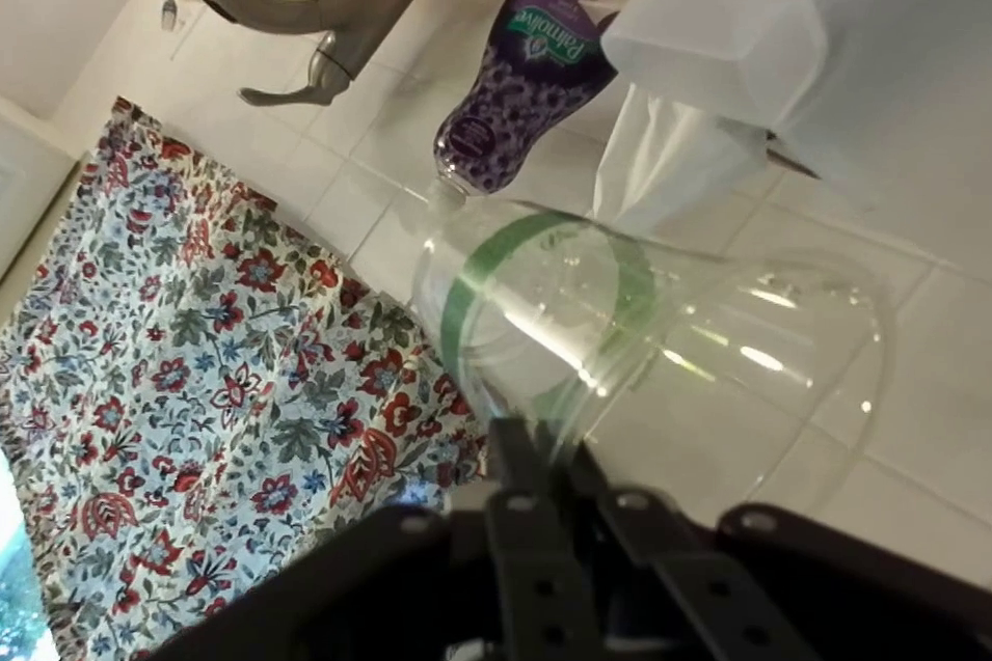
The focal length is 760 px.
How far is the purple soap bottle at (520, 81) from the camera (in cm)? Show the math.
Real size ≈ 8.2 cm
Endpoints: (480, 61), (576, 110)
Size in pixels = √((576 − 480)² + (110 − 61)²) = 108 px
Distance = focal length × real size / size in pixels = 760 × 8.2 / 108 = 57.7 cm
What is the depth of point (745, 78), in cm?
19.8
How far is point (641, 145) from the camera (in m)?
0.399
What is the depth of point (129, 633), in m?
0.651
